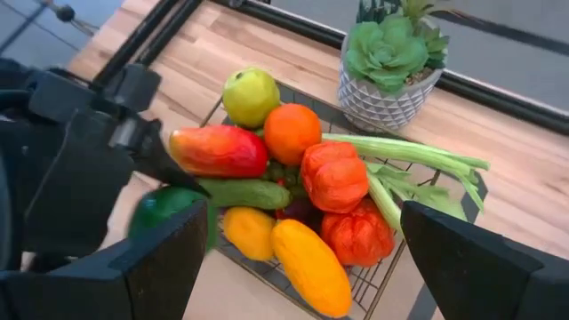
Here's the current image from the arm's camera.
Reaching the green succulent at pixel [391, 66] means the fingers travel 12.0 centimeters to the right, 4.4 centimeters up and 26.3 centimeters forward.
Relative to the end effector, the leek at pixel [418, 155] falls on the right.
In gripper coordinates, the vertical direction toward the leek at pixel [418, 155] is down.
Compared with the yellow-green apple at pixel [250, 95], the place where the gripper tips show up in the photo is lower.
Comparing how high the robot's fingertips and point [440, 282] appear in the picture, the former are higher.
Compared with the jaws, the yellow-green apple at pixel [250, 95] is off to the left.
